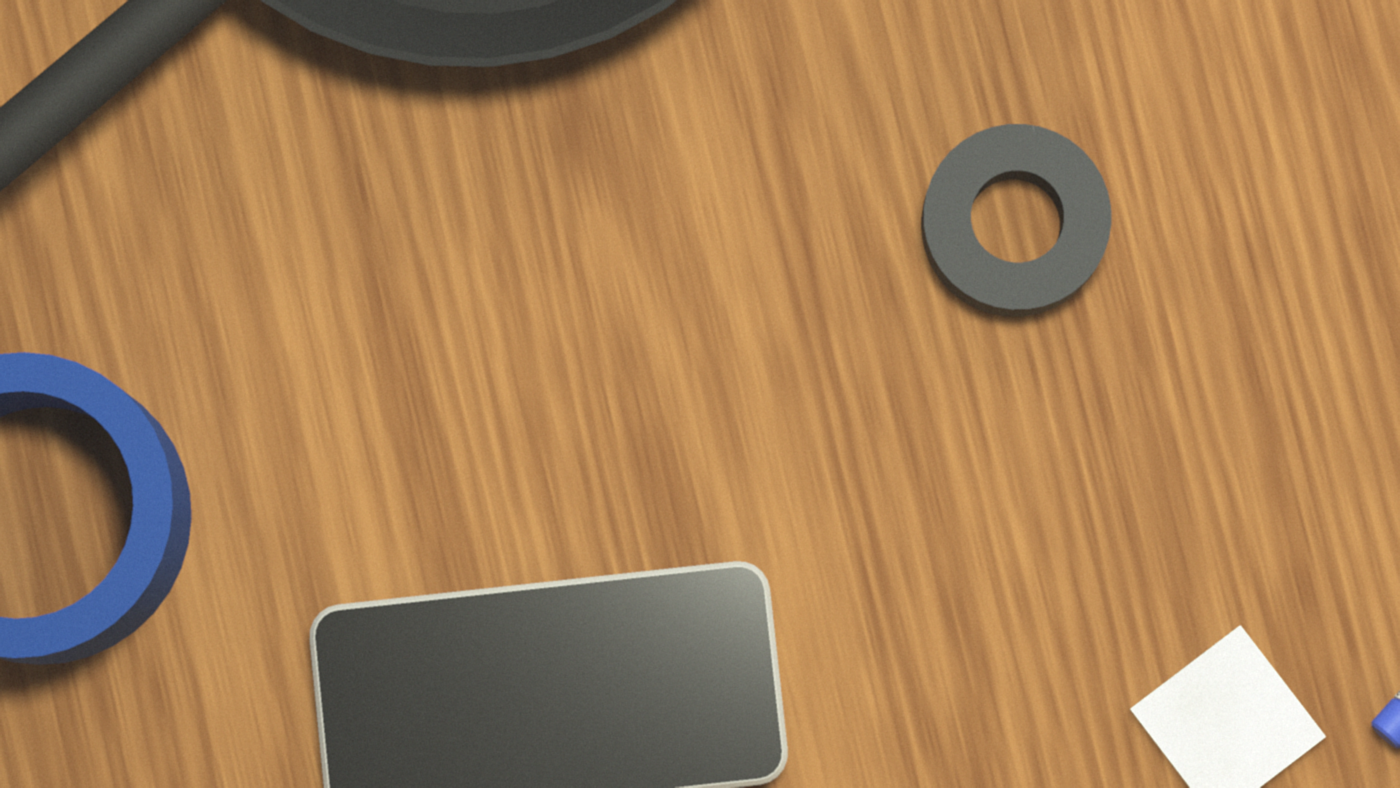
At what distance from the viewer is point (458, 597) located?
1369 millimetres

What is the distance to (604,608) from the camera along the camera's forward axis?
4.490ft

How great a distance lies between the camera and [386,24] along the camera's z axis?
1375 mm

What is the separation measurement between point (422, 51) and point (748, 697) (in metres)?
0.246

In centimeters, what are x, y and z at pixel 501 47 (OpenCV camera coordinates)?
(-6.7, -11.8, 136.2)

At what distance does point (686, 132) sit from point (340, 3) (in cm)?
12.8

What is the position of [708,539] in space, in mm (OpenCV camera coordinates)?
(3, 50, 1379)

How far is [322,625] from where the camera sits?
1.369 metres

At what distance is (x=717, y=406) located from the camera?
4.543 ft

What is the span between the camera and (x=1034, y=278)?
1.370 metres

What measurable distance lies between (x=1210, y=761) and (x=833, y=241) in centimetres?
22.1

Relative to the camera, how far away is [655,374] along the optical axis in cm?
138.6

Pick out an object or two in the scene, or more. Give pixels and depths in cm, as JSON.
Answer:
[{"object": "phone", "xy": [555, 685], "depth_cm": 136.6}]

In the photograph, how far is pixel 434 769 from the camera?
1363 mm

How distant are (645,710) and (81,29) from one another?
12.19 inches
